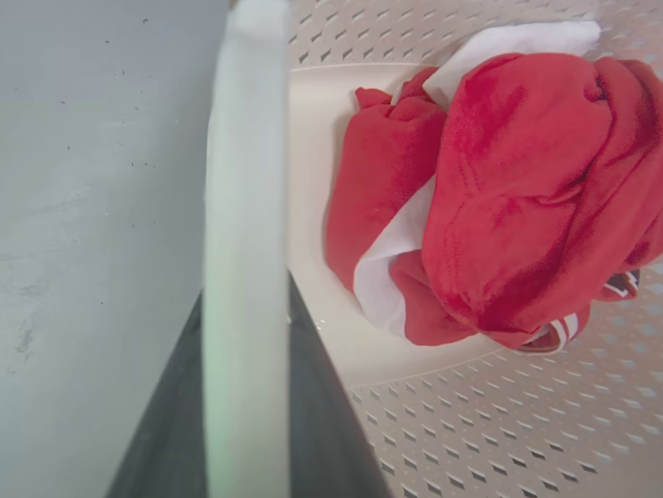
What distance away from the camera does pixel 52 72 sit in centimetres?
22.2

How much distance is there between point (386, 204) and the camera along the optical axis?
0.242 meters

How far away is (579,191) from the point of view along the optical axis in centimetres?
22.7

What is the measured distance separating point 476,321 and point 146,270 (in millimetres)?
191

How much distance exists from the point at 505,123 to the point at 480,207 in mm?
43

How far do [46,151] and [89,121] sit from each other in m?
0.037

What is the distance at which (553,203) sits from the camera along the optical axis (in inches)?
8.96

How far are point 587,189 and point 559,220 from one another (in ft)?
0.065

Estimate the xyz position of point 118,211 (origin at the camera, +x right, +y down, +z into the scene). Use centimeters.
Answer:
(-12.6, -2.3, 21.8)

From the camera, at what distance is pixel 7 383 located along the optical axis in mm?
248

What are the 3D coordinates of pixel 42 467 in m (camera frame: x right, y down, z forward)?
(-0.216, 0.166, 0.261)

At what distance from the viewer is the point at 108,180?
217 millimetres

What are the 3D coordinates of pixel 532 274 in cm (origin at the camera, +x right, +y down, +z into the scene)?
(10.6, 1.4, 23.2)

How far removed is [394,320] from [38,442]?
0.919 feet

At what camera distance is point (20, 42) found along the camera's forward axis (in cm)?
21.9

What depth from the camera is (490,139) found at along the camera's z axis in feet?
0.705

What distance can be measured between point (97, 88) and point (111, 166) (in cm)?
5.0

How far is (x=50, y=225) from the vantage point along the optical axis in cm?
22.1
